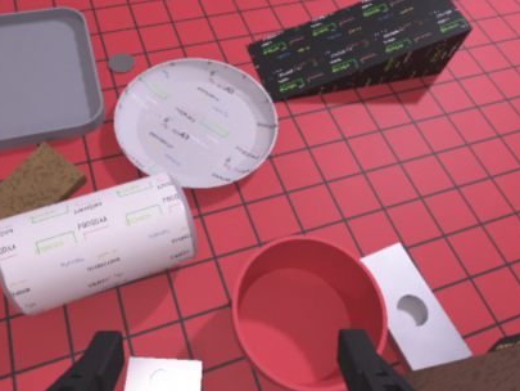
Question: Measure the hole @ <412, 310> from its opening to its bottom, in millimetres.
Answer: 9mm

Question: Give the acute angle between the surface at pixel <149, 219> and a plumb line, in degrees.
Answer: 71 deg

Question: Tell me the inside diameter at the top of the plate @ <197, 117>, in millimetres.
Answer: 141mm

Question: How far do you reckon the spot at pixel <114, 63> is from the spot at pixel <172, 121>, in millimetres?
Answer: 91mm

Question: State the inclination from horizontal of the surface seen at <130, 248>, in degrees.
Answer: 45 deg

